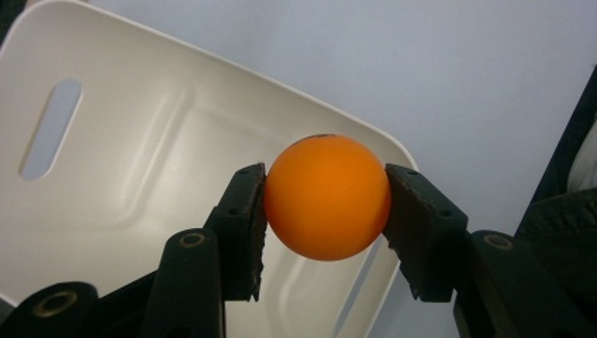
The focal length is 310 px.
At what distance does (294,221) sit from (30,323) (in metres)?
0.053

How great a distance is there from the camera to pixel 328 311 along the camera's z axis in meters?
0.312

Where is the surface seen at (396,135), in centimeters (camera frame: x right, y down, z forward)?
(9.7, -3.3, 30.4)

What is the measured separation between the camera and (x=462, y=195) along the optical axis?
296 mm

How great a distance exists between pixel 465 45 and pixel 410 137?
0.103 m

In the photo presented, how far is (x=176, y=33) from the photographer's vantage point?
1.097ft

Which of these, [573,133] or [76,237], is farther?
[573,133]

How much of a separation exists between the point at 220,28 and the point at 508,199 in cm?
34.0

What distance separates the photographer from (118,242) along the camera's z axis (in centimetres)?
31.1

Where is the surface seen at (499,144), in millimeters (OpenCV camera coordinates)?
(193, -24, 292)

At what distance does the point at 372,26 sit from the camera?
0.307 m

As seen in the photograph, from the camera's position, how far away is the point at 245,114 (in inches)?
12.40

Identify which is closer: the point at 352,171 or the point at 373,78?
the point at 352,171

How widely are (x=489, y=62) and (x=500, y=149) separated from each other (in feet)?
0.279

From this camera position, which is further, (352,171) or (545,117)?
(545,117)

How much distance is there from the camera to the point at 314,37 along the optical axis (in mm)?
315

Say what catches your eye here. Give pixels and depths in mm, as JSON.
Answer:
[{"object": "orange ball", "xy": [325, 196], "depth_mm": 77}]

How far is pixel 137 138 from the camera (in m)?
0.318
